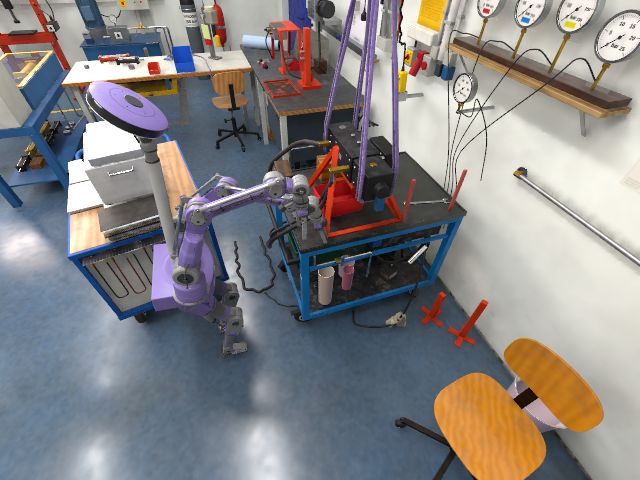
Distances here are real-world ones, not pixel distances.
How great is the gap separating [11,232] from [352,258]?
3.335m

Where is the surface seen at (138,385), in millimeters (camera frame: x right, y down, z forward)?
(-1176, 943, 2034)

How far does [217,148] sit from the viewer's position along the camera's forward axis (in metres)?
4.128

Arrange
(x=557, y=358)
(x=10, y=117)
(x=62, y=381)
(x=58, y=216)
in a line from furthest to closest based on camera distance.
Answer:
1. (x=58, y=216)
2. (x=10, y=117)
3. (x=62, y=381)
4. (x=557, y=358)

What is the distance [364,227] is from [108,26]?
556.7 cm

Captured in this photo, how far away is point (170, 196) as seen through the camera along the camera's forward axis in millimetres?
2010

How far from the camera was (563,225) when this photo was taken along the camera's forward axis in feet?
5.131

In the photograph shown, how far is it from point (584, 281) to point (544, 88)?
927 mm

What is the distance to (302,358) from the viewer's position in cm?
218.0

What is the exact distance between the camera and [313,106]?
2918 millimetres

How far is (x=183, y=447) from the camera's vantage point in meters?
1.799

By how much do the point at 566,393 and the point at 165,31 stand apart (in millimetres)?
7011

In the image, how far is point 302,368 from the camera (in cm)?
213.1

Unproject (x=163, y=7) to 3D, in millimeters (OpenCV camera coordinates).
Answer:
(-2612, -3880, 5240)

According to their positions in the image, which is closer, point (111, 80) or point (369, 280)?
point (369, 280)

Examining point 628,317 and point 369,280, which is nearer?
point 628,317

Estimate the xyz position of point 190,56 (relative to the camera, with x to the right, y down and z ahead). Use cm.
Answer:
(-152.5, -216.0, 369.7)

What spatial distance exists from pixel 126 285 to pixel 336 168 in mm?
1510

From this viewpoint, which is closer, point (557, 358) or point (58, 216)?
point (557, 358)

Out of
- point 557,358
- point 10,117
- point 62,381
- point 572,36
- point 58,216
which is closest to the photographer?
point 557,358

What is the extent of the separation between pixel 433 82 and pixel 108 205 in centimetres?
226.4

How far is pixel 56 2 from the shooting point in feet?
15.656

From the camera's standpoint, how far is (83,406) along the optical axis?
6.368 feet
